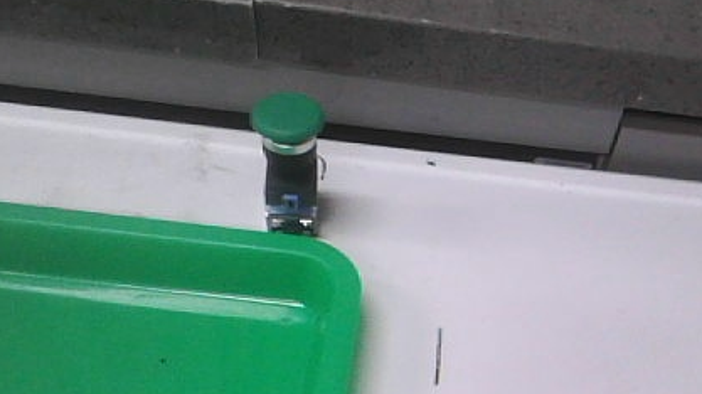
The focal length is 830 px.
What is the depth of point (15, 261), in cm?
43.9
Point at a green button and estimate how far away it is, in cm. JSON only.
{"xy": [290, 118], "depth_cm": 43.7}
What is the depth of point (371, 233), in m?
0.495
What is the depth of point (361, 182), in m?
0.522
